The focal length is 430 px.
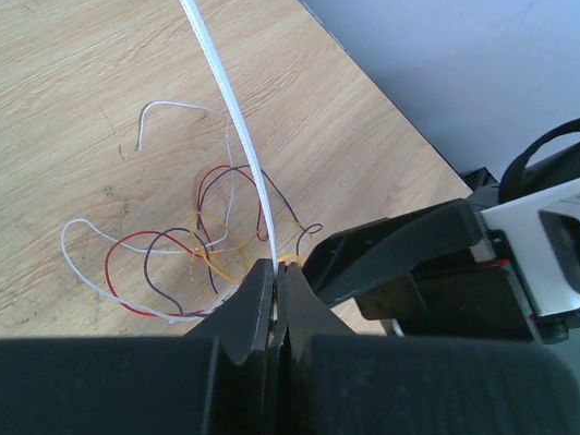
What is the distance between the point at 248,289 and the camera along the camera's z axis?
110 mm

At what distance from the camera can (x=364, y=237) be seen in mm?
241

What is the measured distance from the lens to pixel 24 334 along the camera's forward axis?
11.47 inches

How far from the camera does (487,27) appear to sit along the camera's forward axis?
0.624 metres

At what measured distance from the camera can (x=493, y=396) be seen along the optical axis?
32 mm

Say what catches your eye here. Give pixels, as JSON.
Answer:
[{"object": "zip tie", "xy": [219, 81]}]

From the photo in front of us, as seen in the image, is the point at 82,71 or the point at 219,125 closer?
the point at 82,71

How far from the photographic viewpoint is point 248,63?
53.3 centimetres

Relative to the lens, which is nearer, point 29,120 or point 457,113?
point 29,120

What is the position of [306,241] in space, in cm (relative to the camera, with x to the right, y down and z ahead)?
(1.8, 2.6, 47.1)

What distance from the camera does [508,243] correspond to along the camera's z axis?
21.0cm

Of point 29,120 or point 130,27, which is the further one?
point 130,27

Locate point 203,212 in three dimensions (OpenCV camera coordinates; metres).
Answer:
(-0.085, -0.005, 0.413)

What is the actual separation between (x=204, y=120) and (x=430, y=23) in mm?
410

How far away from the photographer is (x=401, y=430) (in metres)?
0.030

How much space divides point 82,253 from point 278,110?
0.966 feet

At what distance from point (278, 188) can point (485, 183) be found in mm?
437

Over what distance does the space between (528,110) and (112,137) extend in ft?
1.989
